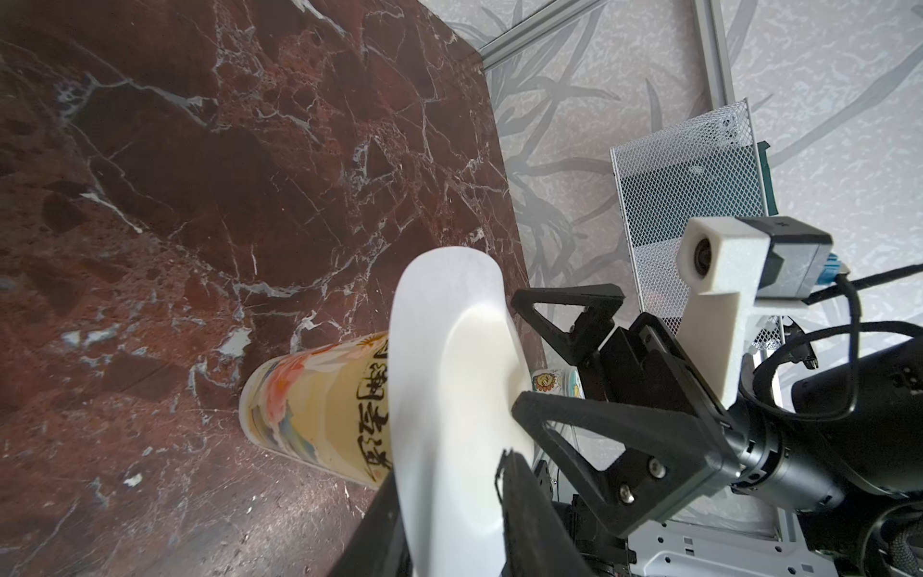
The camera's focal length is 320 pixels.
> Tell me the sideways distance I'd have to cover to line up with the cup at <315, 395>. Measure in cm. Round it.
7 to the left
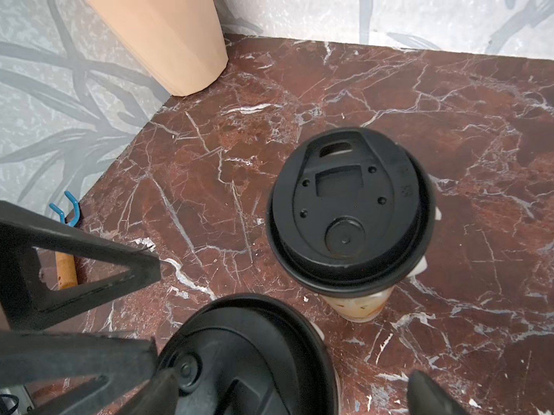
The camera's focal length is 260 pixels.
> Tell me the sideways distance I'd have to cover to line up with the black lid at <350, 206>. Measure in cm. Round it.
3 to the right
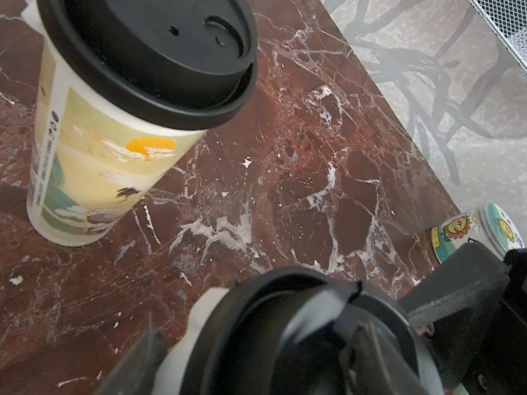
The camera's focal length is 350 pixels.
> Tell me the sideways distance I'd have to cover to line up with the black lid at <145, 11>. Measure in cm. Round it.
4 to the left
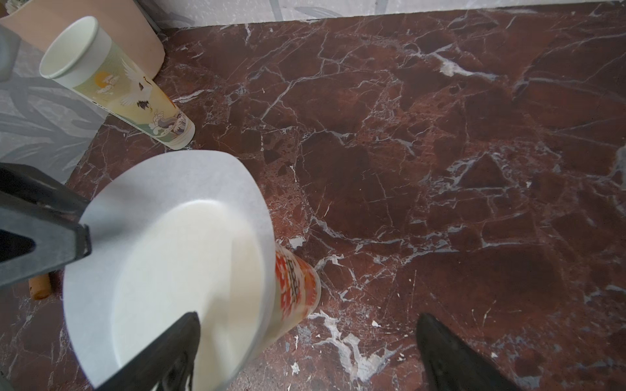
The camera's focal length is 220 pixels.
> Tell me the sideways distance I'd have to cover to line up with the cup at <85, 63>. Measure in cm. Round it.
25 to the left
